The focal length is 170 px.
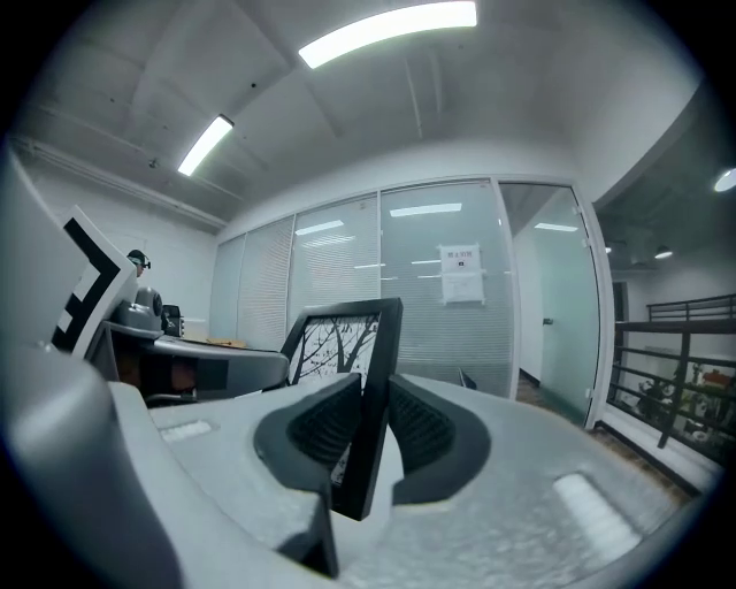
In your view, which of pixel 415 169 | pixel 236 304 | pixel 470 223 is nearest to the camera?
pixel 470 223

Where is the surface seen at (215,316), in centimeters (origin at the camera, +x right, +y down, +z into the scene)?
(-276.5, 49.6, 249.7)

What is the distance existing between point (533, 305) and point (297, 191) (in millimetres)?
3345

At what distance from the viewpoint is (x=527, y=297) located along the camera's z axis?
166.3 cm

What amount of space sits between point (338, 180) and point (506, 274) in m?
2.02

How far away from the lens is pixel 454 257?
134.9 cm

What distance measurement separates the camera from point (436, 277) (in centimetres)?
138.4

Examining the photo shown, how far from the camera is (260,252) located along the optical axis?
2.19 meters

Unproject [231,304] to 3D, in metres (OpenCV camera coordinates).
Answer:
(-2.188, 0.238, 2.325)

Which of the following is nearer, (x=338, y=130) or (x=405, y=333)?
(x=405, y=333)

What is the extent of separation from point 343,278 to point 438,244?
93.0 cm

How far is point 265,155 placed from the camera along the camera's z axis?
217.5 cm

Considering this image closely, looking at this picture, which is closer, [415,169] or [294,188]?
[415,169]

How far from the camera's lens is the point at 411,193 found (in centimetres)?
154.5

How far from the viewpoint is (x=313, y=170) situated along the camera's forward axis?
6.751 feet

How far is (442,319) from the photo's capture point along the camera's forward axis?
133.1 cm

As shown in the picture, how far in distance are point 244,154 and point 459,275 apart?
3.57 m

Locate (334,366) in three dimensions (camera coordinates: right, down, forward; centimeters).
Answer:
(-3.2, 6.7, 14.3)

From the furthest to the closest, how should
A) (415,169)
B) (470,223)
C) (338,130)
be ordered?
(338,130), (415,169), (470,223)

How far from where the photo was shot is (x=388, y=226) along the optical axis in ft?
5.20

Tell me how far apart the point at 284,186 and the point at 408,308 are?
2.45 m

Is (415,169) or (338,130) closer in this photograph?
(415,169)

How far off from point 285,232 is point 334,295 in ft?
3.70
